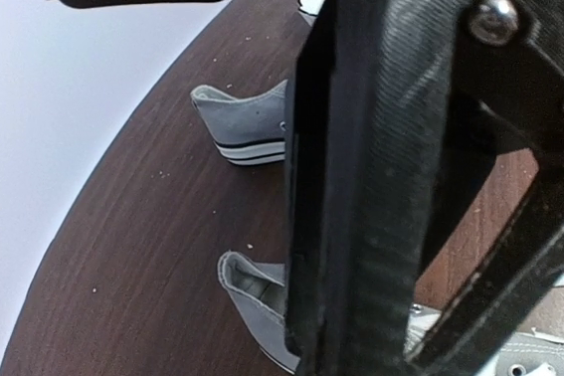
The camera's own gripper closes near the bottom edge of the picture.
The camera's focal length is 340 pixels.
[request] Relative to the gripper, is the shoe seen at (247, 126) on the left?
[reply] yes
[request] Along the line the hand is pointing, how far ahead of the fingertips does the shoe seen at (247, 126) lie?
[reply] 20.1 centimetres
